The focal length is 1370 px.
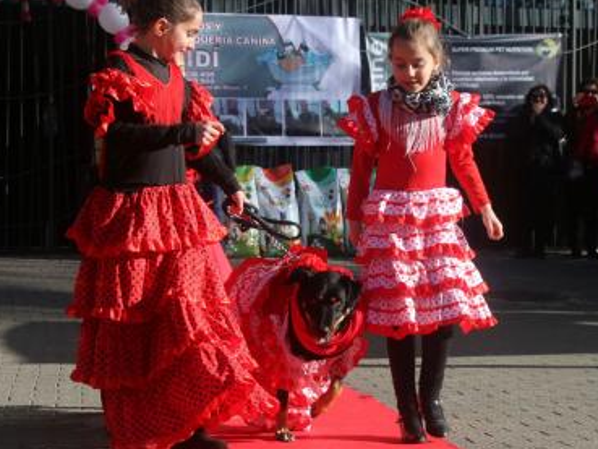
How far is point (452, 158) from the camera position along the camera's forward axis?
626cm

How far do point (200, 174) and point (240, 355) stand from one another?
3.52 feet

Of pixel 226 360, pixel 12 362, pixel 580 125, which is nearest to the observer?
pixel 226 360

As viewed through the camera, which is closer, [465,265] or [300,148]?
[465,265]

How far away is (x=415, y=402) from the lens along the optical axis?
6.09m

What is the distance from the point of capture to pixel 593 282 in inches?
536

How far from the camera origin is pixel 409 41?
19.9 ft

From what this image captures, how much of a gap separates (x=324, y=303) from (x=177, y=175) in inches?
31.9

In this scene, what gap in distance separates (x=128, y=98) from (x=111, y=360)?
105 centimetres

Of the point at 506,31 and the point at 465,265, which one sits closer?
the point at 465,265

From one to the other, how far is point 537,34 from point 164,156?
37.7 ft

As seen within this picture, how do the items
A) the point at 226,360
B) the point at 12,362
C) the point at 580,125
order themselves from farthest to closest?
the point at 580,125 → the point at 12,362 → the point at 226,360

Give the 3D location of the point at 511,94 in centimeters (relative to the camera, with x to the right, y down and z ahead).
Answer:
(252, -154, 1622)

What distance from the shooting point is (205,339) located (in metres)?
5.44

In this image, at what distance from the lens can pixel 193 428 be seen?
537 cm

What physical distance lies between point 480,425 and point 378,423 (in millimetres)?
482

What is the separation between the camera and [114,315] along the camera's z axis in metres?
5.43

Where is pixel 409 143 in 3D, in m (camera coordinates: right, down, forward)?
(0.49, -0.36, 6.15)

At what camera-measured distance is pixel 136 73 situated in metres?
5.53

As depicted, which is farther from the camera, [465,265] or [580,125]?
[580,125]

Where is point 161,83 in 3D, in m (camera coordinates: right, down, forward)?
(-0.57, -0.58, 5.65)

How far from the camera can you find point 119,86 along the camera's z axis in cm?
543

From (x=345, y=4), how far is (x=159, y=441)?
11.2m
